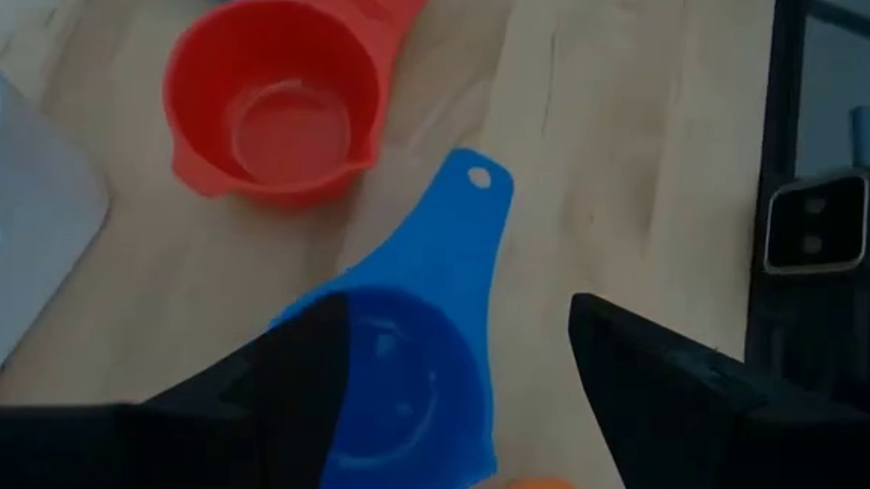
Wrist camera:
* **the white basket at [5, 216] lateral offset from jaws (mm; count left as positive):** 128
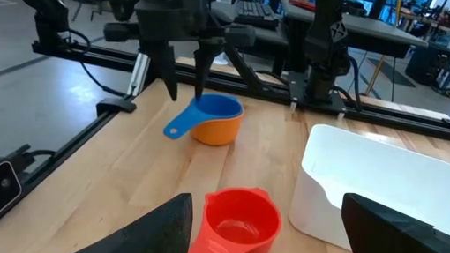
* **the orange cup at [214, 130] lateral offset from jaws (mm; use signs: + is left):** 58
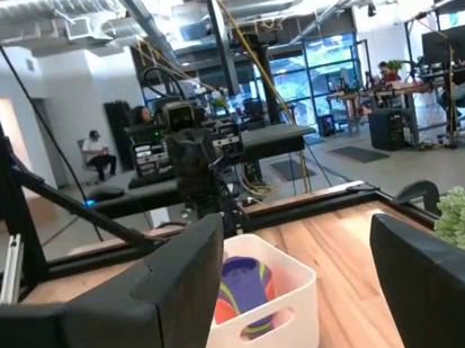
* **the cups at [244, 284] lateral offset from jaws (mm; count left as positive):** 38
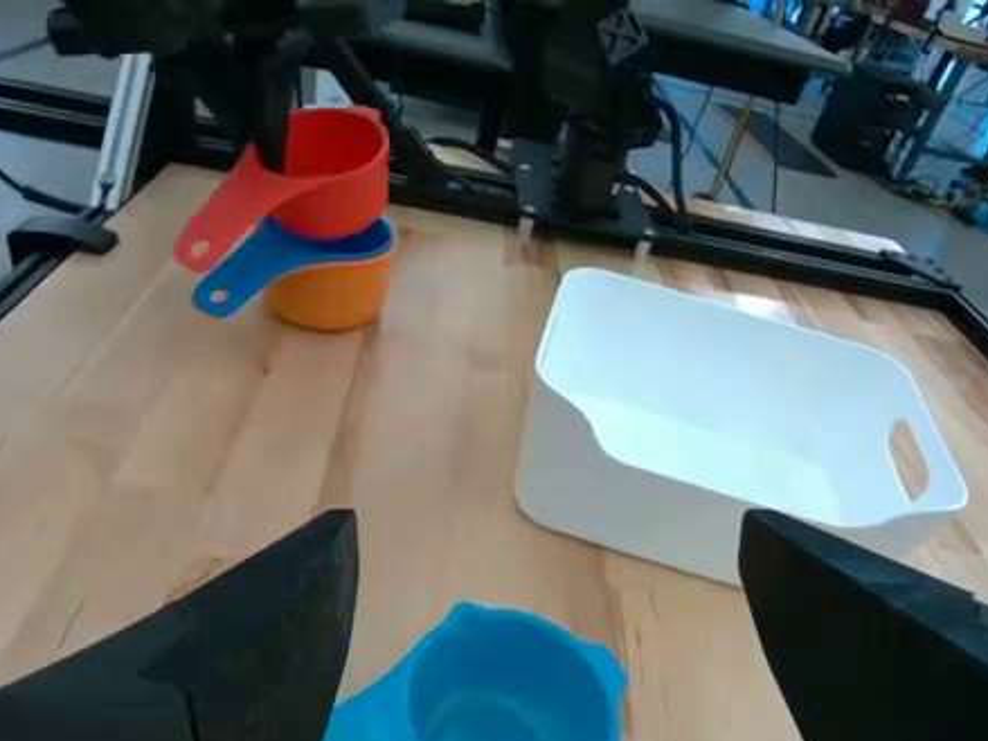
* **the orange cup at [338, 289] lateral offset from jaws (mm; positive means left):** 105
